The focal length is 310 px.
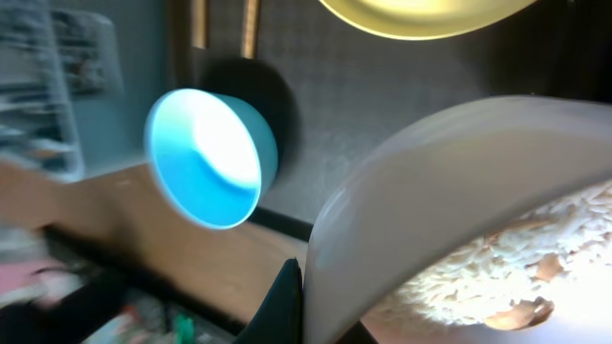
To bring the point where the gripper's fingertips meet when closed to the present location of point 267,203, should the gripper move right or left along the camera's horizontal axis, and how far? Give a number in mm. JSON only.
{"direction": "left", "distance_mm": 35}

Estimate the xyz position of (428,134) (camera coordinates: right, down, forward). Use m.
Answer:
(0.032, -0.009, 0.080)

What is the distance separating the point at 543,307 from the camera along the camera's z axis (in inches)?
4.29

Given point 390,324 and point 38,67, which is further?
point 38,67

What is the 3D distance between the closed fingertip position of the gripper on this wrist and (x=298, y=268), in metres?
0.008

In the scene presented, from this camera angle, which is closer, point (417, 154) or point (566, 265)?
point (417, 154)

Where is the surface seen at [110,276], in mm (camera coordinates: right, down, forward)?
(-275, 151, 439)

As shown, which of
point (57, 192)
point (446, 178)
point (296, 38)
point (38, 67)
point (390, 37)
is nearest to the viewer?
point (446, 178)

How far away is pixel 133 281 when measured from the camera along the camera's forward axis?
430 millimetres

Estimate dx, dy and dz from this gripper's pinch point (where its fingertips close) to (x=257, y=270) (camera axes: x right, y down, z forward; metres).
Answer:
(-0.050, 0.076, 0.247)

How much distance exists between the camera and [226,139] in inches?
11.65

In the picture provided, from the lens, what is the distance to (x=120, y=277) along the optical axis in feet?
1.43

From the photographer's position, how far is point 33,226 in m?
0.59

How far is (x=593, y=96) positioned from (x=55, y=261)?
0.72 meters

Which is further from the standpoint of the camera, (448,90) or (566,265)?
(448,90)

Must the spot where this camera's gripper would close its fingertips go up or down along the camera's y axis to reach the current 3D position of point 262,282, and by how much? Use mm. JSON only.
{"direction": "down", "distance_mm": 89}

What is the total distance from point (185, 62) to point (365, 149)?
18.6 cm

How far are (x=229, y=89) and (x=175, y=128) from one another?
63 mm

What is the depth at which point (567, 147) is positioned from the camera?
2.24 inches

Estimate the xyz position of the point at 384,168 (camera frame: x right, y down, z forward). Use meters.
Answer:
(0.021, -0.001, 0.080)

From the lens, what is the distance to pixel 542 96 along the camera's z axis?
17.9 cm

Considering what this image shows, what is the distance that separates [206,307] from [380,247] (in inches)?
16.12

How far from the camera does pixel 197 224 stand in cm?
36.4

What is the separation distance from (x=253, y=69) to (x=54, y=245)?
499mm

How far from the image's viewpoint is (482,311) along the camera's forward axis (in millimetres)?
112

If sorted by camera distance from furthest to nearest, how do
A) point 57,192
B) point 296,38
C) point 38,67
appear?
point 57,192 > point 38,67 > point 296,38

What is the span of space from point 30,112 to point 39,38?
0.23 m
